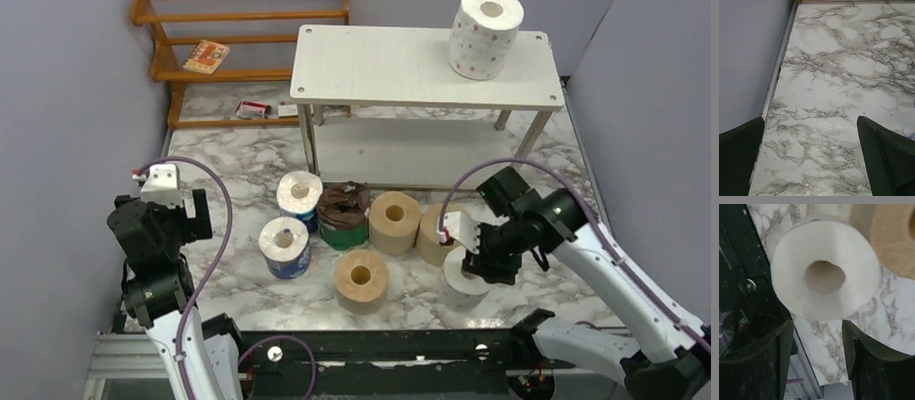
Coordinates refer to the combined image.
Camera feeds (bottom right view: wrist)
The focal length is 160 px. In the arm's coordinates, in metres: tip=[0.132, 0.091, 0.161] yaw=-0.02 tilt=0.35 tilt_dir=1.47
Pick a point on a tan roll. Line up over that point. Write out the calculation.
Tan roll: at (906, 236)
Going straight down, the gripper lands at: (817, 304)
Error right in the picture: about 0.084 m
Error up in the picture: about 0.070 m
Picture right, in the arm's axes = (cos(yaw), sin(yaw)) = (cos(-0.02), sin(-0.02)) = (1.000, -0.020)
Picture up, in the arm's axes = (-sin(yaw), cos(yaw)) = (0.020, 1.000)
Move = error right * picture right + error up * picture up = 0.084 * (1.000, -0.020) + 0.070 * (0.020, 1.000) = (0.085, 0.068) m
Target = tip + move = (0.132, 0.091) + (0.085, 0.068) = (0.217, 0.159) m
Length of the move = sqrt(0.085^2 + 0.068^2) = 0.109 m
Lined up already (within 0.02 m)? 0.109 >= 0.02, so no
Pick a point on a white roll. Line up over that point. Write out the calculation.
White roll: at (823, 277)
Going straight down, the gripper lands at: (817, 304)
Error right in the picture: about 0.006 m
Error up in the picture: about 0.028 m
Picture right, in the arm's axes = (cos(yaw), sin(yaw)) = (cos(-0.02), sin(-0.02)) = (1.000, -0.020)
Picture up, in the arm's axes = (-sin(yaw), cos(yaw)) = (0.020, 1.000)
Move = error right * picture right + error up * picture up = 0.006 * (1.000, -0.020) + 0.028 * (0.020, 1.000) = (0.007, 0.028) m
Target = tip + move = (0.132, 0.091) + (0.007, 0.028) = (0.139, 0.119) m
Length of the move = sqrt(0.007^2 + 0.028^2) = 0.029 m
Lined up already (within 0.02 m)? 0.029 >= 0.02, so no
